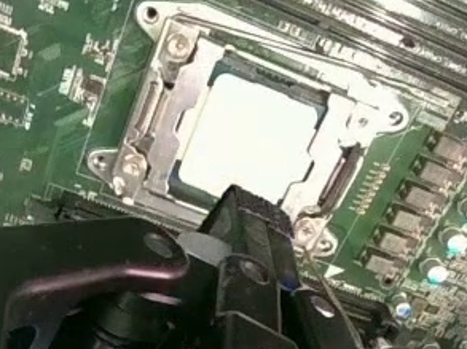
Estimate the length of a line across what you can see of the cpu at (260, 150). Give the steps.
Real size ≈ 4.8 cm
Edge pixels: (186, 118), (306, 170)
Apparent size = sqrt((306 - 186)^2 + (170 - 118)^2) = 131 px
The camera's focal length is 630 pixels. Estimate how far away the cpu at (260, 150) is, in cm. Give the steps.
Distance = focal length * real size / apparent size = 630 * 4.8 / 131 = 23.1 cm
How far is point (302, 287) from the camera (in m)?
0.14
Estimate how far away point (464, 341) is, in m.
0.28
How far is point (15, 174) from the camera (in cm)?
24.1
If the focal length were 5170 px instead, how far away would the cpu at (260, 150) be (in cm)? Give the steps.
Distance = focal length * real size / apparent size = 5170 * 4.8 / 131 = 189.4 cm
